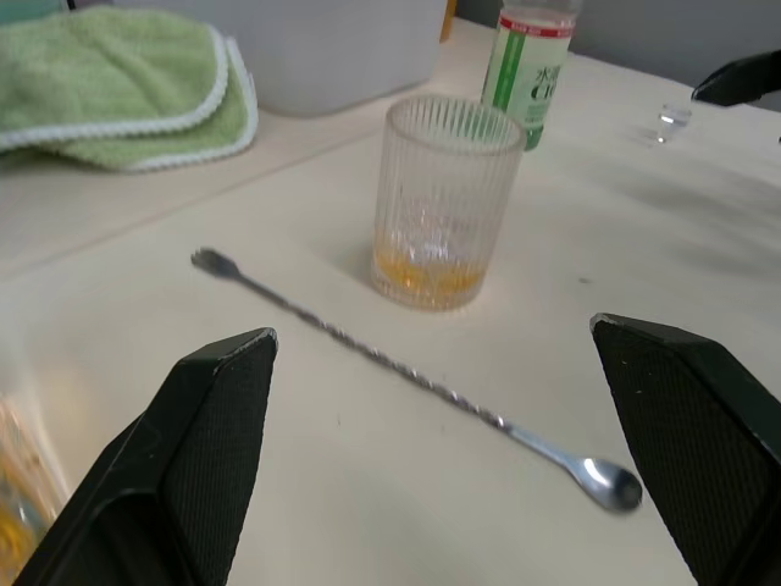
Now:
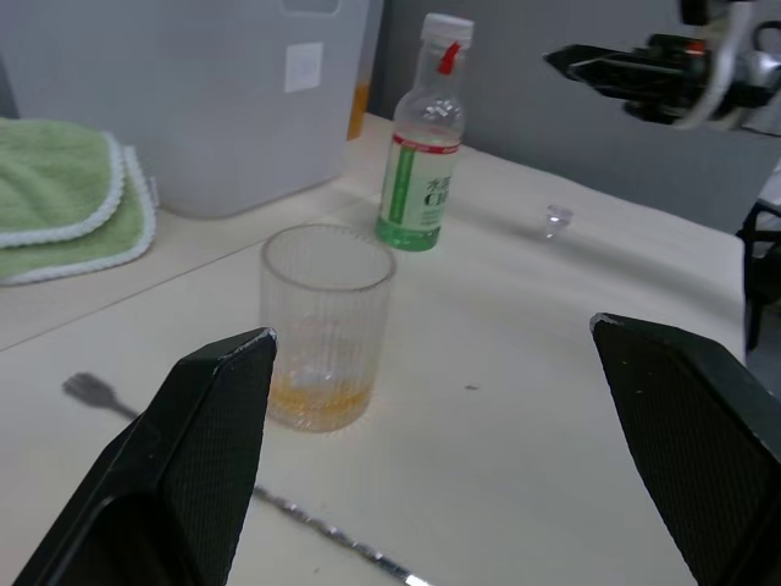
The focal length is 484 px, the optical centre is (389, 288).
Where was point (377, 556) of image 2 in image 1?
[500, 421]
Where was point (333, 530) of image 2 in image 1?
[456, 395]
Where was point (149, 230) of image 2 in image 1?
[252, 123]
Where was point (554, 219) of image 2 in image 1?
[668, 119]
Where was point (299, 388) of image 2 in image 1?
[418, 266]
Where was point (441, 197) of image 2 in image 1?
[549, 90]
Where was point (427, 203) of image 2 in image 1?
[534, 96]
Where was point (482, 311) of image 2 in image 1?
[592, 211]
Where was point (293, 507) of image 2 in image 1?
[415, 373]
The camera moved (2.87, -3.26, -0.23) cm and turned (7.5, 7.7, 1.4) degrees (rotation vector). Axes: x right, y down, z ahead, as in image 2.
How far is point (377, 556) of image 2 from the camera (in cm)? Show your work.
Same point in image 1: (500, 421)
Lens distortion: small
With the camera's turn undone = (500, 421) rotated by (-7.5, -7.7, -1.4) degrees = (441, 486)
Parallax in y = 486 - 556 = -70 px
Pixels from centre = 486 - 288 = 198 px
Depth = (focal length · move down - pixels from centre · move ahead) / parallax = (484 · (-3.26) - 198 · (-0.23)) / (-70) = (-1577.84 - (-45.54)) / (-70) = -1532.3 / (-70) = 21.9 cm
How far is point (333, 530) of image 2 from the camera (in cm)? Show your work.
Same point in image 1: (456, 395)
Lens distortion: small
With the camera's turn undone = (456, 395) rotated by (-7.5, -7.7, -1.4) degrees = (395, 462)
Parallax in y = 462 - 530 = -68 px
Pixels from centre = 462 - 288 = 174 px
Depth = (focal length · move down - pixels from centre · move ahead) / parallax = (484 · (-3.26) - 174 · (-0.23)) / (-68) = (-1577.84 - (-40.02)) / (-68) = -1537.82 / (-68) = 22.6 cm
